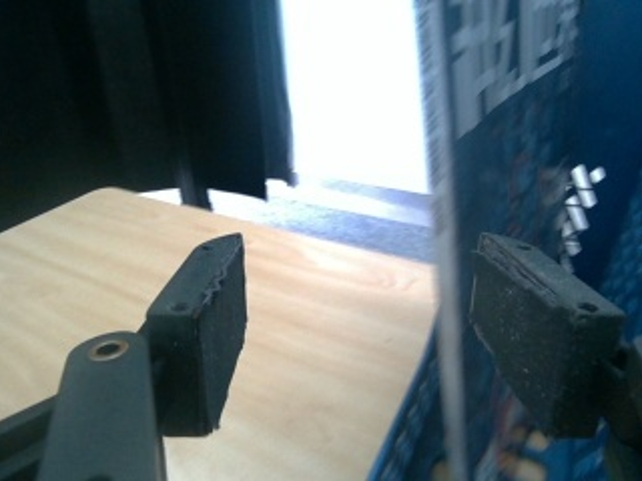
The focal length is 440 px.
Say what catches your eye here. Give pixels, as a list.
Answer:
- thin upright sheet (444,249)

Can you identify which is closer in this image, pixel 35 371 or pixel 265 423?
pixel 265 423

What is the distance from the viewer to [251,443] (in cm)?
27.7

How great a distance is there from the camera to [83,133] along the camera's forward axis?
133.5 centimetres

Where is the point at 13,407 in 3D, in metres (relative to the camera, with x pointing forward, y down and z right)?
(0.306, 0.118, -0.217)

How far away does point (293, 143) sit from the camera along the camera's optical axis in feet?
6.556

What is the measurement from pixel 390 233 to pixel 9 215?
1231 mm

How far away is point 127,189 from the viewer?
1.535 meters

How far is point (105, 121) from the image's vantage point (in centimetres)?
139.4

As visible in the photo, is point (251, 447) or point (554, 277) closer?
point (554, 277)

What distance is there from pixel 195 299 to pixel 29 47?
4.601 feet

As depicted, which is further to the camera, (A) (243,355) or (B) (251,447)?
(A) (243,355)

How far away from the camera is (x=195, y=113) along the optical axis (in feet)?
4.923

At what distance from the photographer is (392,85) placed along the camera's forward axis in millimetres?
1717

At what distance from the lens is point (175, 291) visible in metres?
0.075

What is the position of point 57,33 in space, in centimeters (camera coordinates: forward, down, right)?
(119.7, -57.4, -72.9)

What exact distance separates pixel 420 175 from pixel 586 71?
65.04 inches

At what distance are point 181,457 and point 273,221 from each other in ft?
5.065
